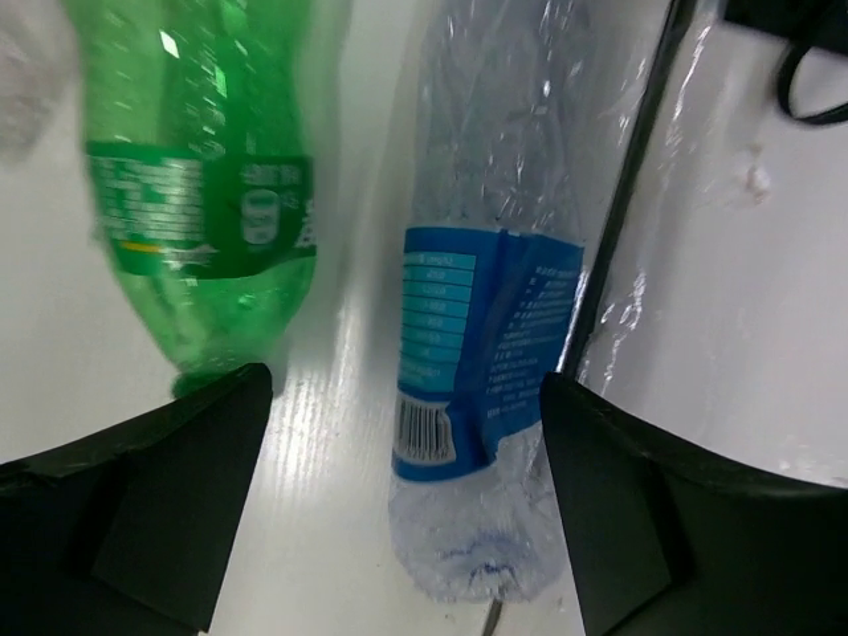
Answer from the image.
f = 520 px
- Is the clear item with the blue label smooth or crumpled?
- Crumpled
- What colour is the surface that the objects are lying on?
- White or light grey
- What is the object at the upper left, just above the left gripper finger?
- A green plastic bottle
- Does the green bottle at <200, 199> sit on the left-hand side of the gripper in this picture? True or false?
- True
